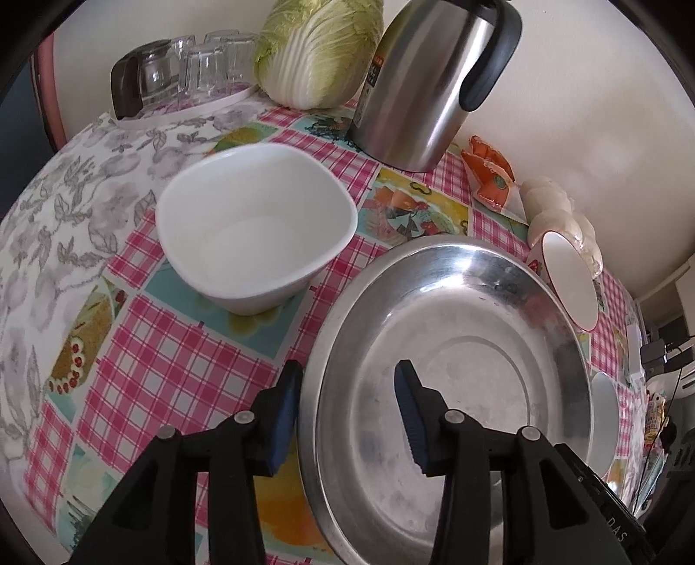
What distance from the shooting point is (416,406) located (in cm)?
8.6

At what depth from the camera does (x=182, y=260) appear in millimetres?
112

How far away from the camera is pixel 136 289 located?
0.154 m

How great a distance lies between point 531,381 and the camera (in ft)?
0.554

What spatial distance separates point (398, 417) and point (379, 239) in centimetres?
14.7

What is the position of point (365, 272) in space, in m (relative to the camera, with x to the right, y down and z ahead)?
(0.009, -0.013, 0.134)

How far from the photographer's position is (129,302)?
0.488ft

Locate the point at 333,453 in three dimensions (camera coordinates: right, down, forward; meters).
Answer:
(-0.006, 0.076, 0.115)

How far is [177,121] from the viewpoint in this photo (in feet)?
0.795

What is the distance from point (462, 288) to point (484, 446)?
0.461 feet

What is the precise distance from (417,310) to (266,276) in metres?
0.106

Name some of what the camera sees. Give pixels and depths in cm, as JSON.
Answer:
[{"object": "checked cloth", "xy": [165, 361], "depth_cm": 14.3}, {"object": "white bowl", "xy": [256, 226], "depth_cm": 19.6}, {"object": "steel pan", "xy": [456, 370], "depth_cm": 16.2}]

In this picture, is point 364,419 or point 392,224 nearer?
point 364,419

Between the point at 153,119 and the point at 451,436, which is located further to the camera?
the point at 153,119

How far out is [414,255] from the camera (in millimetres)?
150

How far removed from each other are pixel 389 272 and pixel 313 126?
25.8cm

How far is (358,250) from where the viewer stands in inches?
8.54

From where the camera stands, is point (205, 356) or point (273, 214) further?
point (273, 214)
